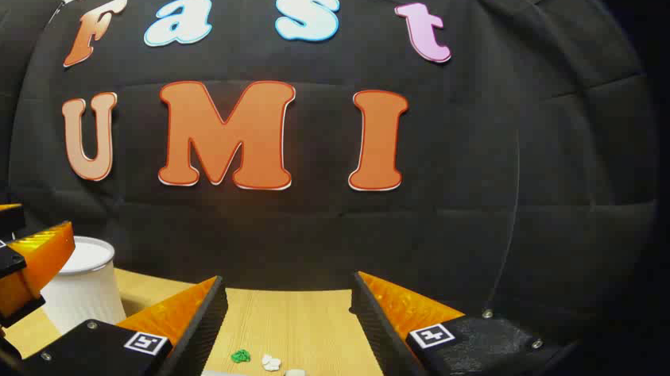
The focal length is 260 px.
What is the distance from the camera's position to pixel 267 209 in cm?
68.4

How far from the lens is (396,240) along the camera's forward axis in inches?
30.95

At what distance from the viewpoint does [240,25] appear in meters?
0.558

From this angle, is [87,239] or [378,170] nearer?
[87,239]

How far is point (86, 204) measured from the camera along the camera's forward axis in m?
0.554

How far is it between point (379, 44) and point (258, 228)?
730 millimetres

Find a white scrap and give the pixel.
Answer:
(271,362)

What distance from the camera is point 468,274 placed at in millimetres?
883

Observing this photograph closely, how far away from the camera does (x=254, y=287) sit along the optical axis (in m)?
0.733

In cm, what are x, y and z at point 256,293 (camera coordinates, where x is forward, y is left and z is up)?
(70.6, 22.6, -38.3)

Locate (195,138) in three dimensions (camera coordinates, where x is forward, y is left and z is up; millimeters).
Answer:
(596, 373, 150)

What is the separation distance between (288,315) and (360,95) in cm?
71.5

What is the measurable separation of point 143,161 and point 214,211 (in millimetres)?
281

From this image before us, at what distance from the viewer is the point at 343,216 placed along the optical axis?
73.4 cm

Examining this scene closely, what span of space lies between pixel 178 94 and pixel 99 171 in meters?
0.398

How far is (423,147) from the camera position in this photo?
74.5 centimetres

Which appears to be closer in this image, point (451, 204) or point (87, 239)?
point (87, 239)
